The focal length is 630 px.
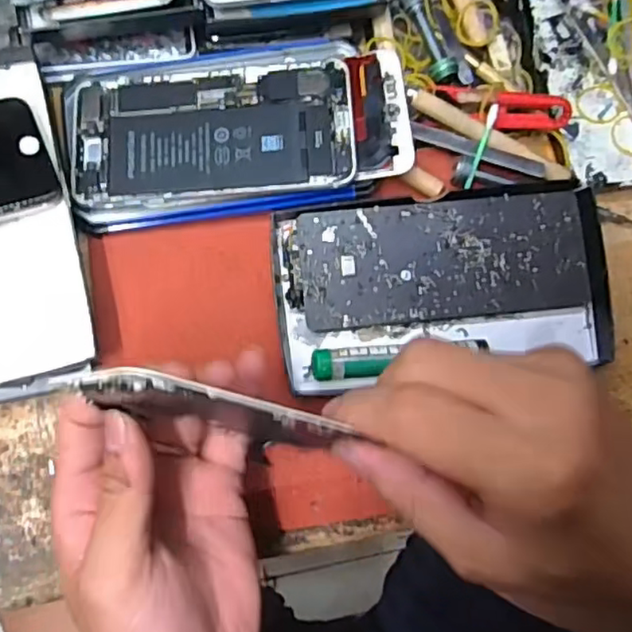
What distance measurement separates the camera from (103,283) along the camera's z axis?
34.6 centimetres

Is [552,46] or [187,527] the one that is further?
[552,46]

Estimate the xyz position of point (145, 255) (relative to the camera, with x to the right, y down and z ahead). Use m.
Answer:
(-0.097, -0.034, 0.350)

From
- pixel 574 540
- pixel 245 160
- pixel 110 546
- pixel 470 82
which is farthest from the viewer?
pixel 470 82

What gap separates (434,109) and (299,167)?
0.090 m

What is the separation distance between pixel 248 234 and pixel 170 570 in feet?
0.609

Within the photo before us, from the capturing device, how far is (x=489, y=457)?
20.1 centimetres

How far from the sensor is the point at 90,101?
35.3cm

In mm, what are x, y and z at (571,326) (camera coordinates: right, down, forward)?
(145, 6, 367)

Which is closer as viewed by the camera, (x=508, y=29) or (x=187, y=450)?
(x=187, y=450)

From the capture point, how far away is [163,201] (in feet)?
1.128

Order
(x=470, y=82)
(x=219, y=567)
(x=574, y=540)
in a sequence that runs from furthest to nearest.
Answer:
(x=470, y=82) → (x=219, y=567) → (x=574, y=540)

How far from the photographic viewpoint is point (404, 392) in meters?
0.214

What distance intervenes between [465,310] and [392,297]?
4.1cm

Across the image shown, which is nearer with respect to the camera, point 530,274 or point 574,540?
point 574,540

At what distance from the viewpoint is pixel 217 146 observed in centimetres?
34.5

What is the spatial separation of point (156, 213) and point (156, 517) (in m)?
0.164

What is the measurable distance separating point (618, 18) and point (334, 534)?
0.359 m

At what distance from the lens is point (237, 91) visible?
352 mm

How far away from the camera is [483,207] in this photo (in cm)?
36.0

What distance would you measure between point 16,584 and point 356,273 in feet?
0.790

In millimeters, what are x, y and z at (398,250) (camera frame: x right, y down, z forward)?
(45, -37, 353)

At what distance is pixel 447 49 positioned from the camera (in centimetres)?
38.2
